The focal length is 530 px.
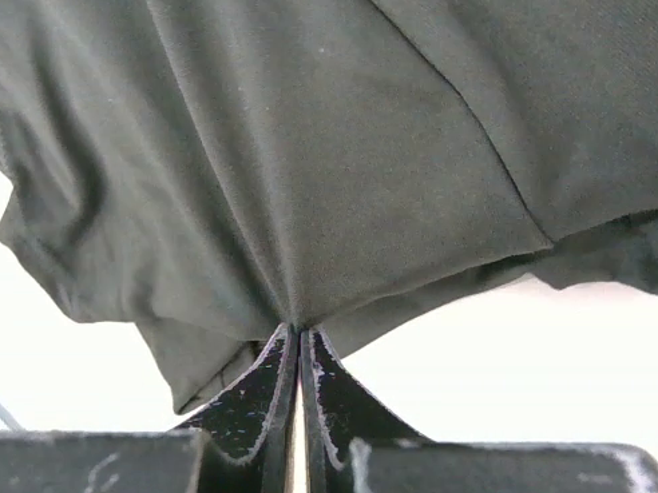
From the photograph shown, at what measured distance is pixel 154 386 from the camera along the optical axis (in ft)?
0.823

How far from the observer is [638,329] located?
146 mm

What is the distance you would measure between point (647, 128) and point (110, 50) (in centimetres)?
14.4

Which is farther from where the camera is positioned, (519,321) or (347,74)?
(519,321)

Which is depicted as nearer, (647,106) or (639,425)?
(647,106)

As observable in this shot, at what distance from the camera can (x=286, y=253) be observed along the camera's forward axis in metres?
0.154

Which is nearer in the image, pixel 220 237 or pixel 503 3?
pixel 503 3

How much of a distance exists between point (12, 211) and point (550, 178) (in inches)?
7.40

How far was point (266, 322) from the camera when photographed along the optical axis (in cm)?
17.7

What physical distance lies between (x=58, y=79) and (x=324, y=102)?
9.7 cm

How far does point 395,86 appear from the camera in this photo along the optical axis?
0.133 metres

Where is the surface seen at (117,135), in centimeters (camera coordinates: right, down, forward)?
(-7.1, -3.7, 17.3)

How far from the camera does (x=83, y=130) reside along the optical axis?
0.180 metres

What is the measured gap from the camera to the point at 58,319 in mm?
256

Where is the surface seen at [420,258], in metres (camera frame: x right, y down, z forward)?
(0.026, 0.003, 0.148)

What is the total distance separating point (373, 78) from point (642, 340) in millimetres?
103

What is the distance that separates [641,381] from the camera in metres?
0.152

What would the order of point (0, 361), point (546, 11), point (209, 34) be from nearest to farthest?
point (546, 11), point (209, 34), point (0, 361)

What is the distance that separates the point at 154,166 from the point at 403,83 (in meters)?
0.084

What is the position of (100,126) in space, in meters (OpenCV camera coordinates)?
(-0.077, -0.040, 0.175)

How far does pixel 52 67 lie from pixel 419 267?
13.5cm

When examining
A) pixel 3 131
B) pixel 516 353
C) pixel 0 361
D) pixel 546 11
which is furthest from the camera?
pixel 0 361

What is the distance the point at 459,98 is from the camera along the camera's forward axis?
131 mm
